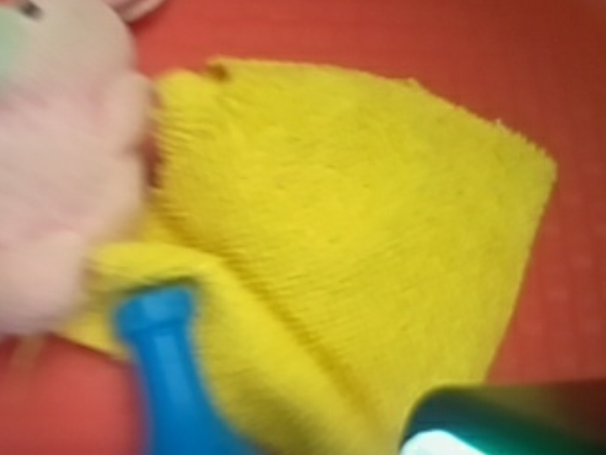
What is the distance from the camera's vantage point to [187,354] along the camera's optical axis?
4.29 inches

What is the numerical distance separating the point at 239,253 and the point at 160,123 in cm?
3.0

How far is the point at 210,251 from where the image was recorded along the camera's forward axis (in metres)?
0.12

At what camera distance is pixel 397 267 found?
0.410 feet

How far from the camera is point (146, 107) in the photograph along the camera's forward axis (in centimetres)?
11.5

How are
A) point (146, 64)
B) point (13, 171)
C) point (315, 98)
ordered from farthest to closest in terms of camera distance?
1. point (146, 64)
2. point (315, 98)
3. point (13, 171)

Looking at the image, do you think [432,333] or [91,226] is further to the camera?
[432,333]

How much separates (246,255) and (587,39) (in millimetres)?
131

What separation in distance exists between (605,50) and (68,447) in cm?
18.4

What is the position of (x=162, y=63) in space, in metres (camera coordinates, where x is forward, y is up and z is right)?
(0.149, 0.042, -0.035)

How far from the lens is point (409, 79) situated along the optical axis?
0.546ft

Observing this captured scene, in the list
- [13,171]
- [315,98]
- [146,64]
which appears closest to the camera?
[13,171]

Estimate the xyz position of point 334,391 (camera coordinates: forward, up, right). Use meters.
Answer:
(0.119, -0.033, 0.007)

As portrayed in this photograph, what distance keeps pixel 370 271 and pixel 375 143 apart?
0.087 ft

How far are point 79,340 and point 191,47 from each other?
0.08m

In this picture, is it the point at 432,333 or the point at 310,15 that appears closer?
the point at 432,333

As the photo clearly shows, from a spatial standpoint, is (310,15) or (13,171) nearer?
(13,171)

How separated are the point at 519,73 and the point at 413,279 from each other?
82mm

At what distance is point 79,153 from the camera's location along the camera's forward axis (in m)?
0.10

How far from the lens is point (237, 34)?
157mm

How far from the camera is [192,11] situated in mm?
156

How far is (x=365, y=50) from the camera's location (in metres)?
0.17

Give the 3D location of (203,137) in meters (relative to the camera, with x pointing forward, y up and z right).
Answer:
(0.113, 0.017, -0.019)
